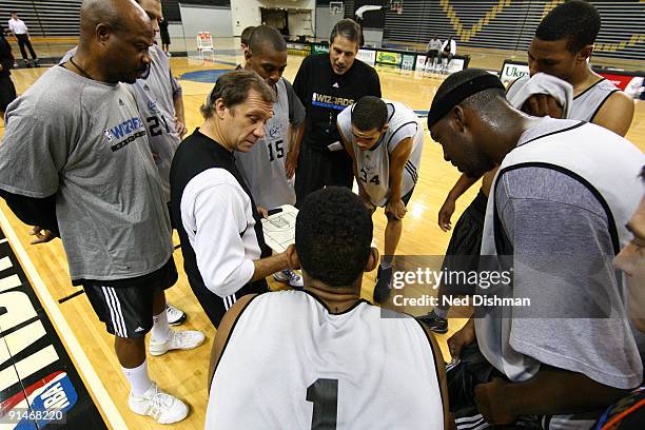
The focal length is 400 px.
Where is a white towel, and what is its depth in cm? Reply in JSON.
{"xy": [547, 89], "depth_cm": 148.8}
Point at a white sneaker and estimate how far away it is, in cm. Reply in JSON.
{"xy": [158, 406], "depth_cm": 166.5}
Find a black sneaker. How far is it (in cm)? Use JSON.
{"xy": [383, 285], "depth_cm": 236.4}
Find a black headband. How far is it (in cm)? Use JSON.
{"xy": [461, 96], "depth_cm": 110.7}
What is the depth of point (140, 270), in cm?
145.3
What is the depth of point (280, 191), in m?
2.141
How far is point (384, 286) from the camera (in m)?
2.363
